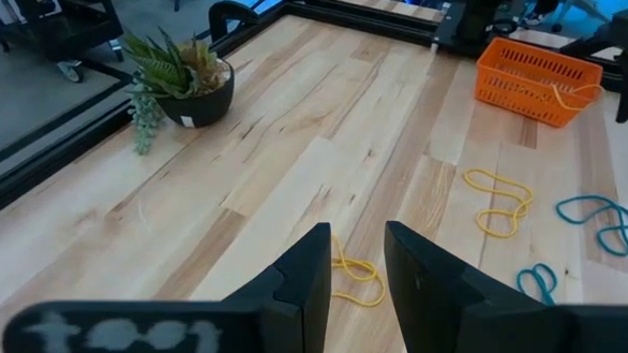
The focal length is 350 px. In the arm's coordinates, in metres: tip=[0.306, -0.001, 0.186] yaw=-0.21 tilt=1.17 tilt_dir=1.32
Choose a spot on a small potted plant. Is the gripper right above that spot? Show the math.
Small potted plant: at (182, 76)
Where the gripper would land: below the picture
Error right in the picture ≈ -0.164 m
Error up in the picture ≈ 0.289 m
Picture right, in the arm's axes = (cos(yaw), sin(yaw)) = (cos(-0.21), sin(-0.21)) = (0.978, -0.208)
Picture up, in the arm's axes = (-sin(yaw), cos(yaw)) = (0.208, 0.978)
Move = error right * picture right + error up * picture up = -0.164 * (0.978, -0.208) + 0.289 * (0.208, 0.978) = (-0.100, 0.317) m
Target = tip + move = (0.306, -0.001) + (-0.100, 0.317) = (0.206, 0.316) m
Distance to move = sqrt((-0.100)^2 + 0.317^2) = 0.332 m
Lined up (within 0.02 m)? 0.332 >= 0.02, so no
